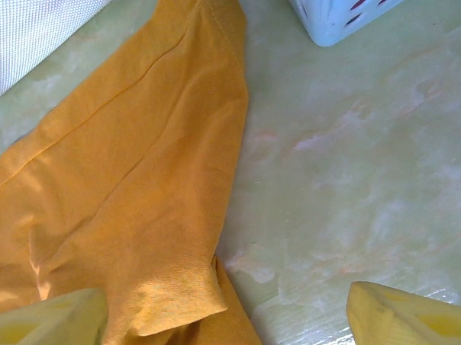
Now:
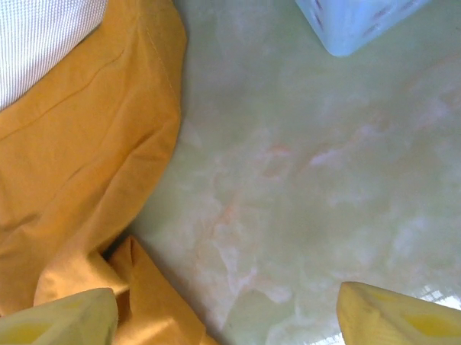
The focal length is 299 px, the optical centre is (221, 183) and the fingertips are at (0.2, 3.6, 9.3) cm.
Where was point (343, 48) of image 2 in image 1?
[327, 38]
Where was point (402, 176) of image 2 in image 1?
[381, 161]
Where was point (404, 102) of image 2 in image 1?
[384, 91]
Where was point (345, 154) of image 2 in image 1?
[328, 140]
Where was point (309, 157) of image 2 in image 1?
[294, 142]
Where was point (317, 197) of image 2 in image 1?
[301, 181]
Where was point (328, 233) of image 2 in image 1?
[311, 215]
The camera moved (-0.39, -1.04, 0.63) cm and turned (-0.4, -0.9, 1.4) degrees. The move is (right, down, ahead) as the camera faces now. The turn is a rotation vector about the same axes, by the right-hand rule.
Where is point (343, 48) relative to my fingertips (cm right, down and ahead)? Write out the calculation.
Same point in image 1: (327, 38)
Lens distortion: small
Without the rotation = (327, 38) rotated by (0.4, 0.9, -1.4) degrees = (329, 32)
Parallax in y = 32 − 48 = -16 px
Pixels from centre = 32 − 183 = -151 px
Depth = (focal length × move down − pixels from centre × move ahead) ÷ parallax = (299 × (-1.04) − (-151) × 0.63) ÷ (-16) = (-310.96 − (-95.13)) ÷ (-16) = -215.83 ÷ (-16) = 13.5 cm
Right of the camera = (x − centre x) × depth ÷ focal length = (343 − 221) × 13.5 ÷ 299 = 5.5 cm
Down from the camera = (y − centre y) × depth ÷ focal length = (48 − 183) × 13.5 ÷ 299 = -6.1 cm
From the fingertips = (right, down, depth) − fingertips = (5.5, -6.1, 13.5) − (0.2, 3.6, 9.3) = (5.3, -9.7, 4.2) cm
Between the fingers? no
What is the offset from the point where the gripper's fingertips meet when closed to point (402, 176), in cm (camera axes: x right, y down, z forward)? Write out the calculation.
Same point in image 1: (381, 161)
Lens distortion: small
Without the rotation = (381, 161) rotated by (0.4, 0.9, -1.4) degrees = (387, 155)
Parallax in y = 155 − 176 = -21 px
Pixels from centre = 155 − 183 = -28 px
Depth = (focal length × move down − pixels from centre × move ahead) ÷ parallax = (299 × (-1.04) − (-28) × 0.63) ÷ (-21) = (-310.96 − (-17.64)) ÷ (-21) = -293.32 ÷ (-21) = 14.0 cm
Right of the camera = (x − centre x) × depth ÷ focal length = (402 − 221) × 14.0 ÷ 299 = 8.5 cm
Down from the camera = (y − centre y) × depth ÷ focal length = (176 − 183) × 14.0 ÷ 299 = -0.3 cm
From the fingertips = (right, down, depth) − fingertips = (8.5, -0.3, 14.0) − (0.2, 3.6, 9.3) = (8.3, -3.9, 4.7) cm
Between the fingers? no
